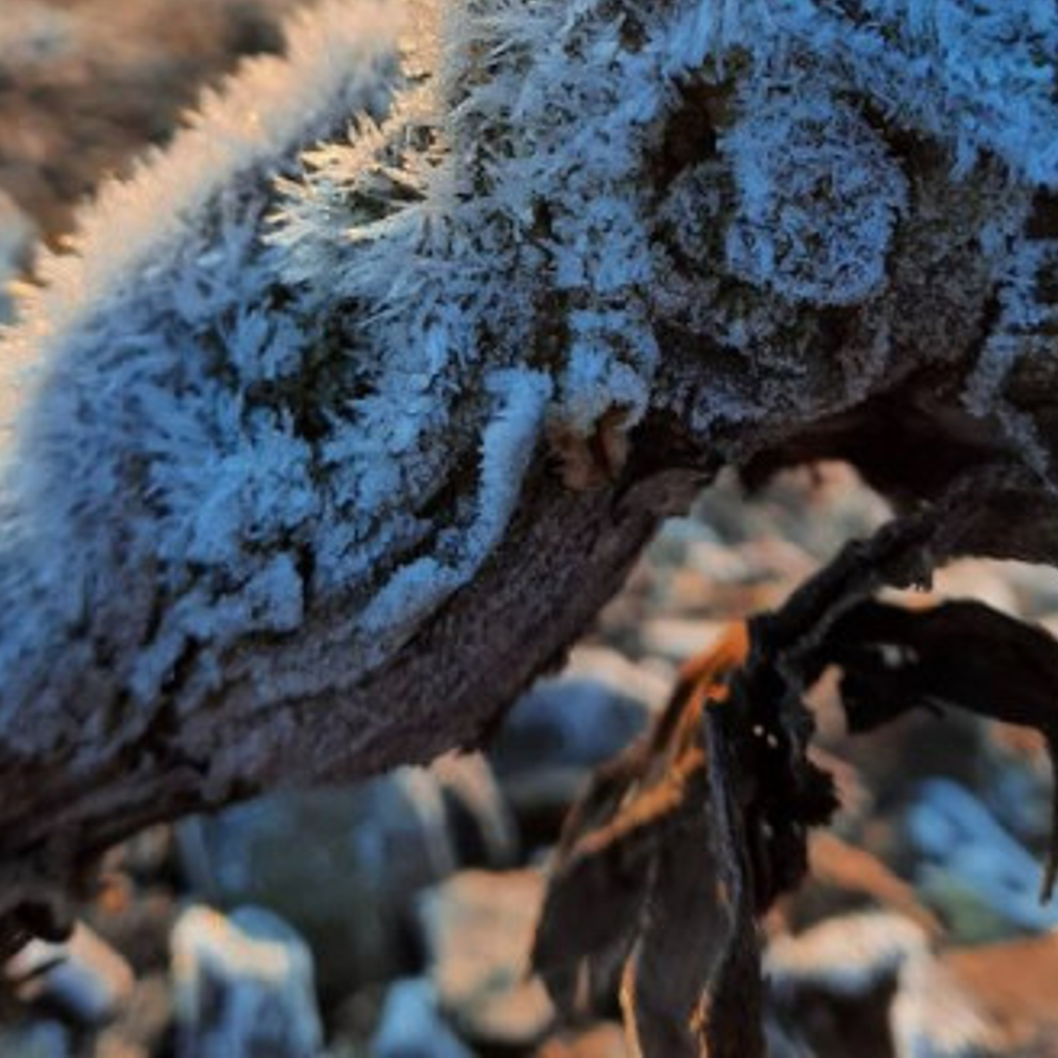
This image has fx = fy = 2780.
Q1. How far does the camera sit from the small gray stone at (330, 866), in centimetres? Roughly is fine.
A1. Depth: 46 cm.

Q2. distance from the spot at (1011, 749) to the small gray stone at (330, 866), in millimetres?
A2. Around 114 mm, point to point.

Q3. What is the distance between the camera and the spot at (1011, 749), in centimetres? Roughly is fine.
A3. About 46 cm.

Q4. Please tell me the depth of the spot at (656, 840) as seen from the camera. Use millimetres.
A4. Roughly 449 mm.

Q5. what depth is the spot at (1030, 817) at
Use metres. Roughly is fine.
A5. Its depth is about 0.45 m.

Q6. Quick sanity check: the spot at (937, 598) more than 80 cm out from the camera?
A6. no

